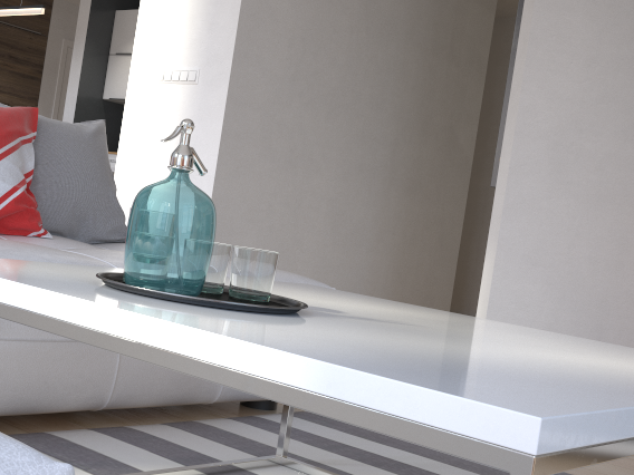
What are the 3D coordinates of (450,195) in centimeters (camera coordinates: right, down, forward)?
(89, -28, 676)

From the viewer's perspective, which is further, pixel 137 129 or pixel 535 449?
pixel 137 129

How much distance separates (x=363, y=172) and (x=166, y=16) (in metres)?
1.51

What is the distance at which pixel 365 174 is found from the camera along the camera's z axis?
594 centimetres

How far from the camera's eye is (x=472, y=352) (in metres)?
1.33

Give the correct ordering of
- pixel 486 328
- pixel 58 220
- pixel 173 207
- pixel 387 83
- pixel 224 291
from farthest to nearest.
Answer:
pixel 387 83 > pixel 58 220 > pixel 486 328 > pixel 224 291 > pixel 173 207

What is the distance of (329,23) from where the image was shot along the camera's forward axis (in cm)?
549

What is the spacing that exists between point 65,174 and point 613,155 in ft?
8.89

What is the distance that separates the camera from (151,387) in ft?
8.30

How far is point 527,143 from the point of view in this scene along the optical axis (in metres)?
4.64

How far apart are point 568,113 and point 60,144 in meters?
2.52

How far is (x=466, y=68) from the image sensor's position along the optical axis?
6.72 metres

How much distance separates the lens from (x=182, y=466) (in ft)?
7.16

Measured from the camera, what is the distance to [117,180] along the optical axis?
5334mm

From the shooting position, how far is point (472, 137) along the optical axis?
6.90 metres

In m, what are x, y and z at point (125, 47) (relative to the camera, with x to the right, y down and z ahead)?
(-1.67, -1.66, 8.51)

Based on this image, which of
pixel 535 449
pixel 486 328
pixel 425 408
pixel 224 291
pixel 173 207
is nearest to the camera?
pixel 535 449

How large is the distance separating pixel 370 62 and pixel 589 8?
59.3 inches

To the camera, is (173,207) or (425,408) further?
(173,207)

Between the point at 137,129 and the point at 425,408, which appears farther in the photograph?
the point at 137,129

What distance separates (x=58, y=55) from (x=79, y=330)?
9.12m

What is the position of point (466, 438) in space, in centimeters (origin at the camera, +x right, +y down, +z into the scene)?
(13, 18, 89)

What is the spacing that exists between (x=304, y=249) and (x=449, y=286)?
1.68 metres
